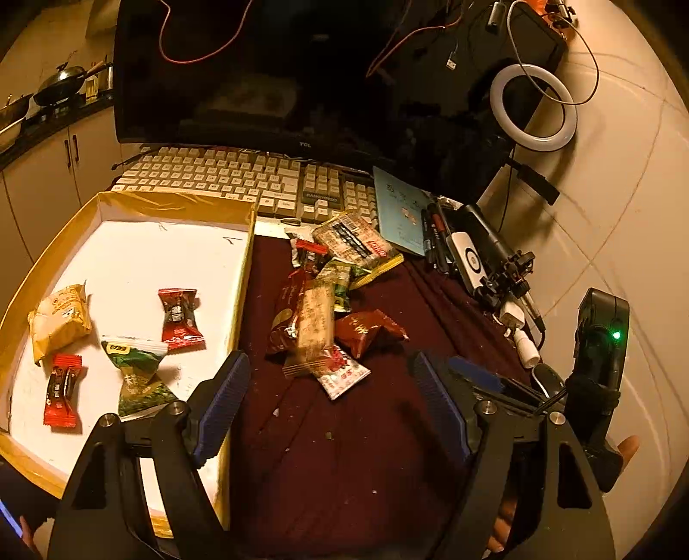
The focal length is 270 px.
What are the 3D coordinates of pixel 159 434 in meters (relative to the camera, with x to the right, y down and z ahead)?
(-0.052, 0.045, 0.057)

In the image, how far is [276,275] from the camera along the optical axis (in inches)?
10.85

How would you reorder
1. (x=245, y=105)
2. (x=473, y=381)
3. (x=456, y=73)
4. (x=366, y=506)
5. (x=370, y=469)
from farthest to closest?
(x=245, y=105) → (x=456, y=73) → (x=473, y=381) → (x=370, y=469) → (x=366, y=506)

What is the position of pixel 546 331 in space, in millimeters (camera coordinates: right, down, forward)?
(304, 70, 287)

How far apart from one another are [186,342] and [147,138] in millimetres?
378

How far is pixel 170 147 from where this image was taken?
33.3 centimetres

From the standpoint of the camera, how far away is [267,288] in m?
0.26

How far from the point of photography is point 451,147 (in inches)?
14.43

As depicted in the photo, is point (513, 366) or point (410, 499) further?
point (513, 366)

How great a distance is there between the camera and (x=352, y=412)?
193 mm

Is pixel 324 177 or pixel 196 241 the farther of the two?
pixel 324 177

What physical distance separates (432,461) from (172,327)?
23.9cm

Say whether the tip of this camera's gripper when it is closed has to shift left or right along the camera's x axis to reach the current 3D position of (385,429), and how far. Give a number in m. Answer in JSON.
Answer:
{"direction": "right", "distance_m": 0.042}

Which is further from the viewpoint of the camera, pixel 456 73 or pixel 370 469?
pixel 456 73

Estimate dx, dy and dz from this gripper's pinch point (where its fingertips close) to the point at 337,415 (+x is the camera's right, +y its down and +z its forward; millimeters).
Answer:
(3, 68, 58)

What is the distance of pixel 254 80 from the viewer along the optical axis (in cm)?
28.2

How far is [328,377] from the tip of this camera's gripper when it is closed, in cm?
8.0

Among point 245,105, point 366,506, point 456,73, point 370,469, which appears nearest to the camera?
point 366,506

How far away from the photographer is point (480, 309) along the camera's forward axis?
0.32 m

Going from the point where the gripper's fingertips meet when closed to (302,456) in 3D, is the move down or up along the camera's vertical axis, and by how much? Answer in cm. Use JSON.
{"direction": "down", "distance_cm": 8.8}

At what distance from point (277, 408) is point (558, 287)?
38.8cm

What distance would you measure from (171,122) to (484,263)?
1.770 ft

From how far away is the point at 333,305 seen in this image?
9.10 inches

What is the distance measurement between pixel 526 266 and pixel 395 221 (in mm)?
199

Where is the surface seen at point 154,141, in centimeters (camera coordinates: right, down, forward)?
(-30.3, -24.0, 32.6)

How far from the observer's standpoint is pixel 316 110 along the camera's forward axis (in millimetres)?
331

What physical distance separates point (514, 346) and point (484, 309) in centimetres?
6.9
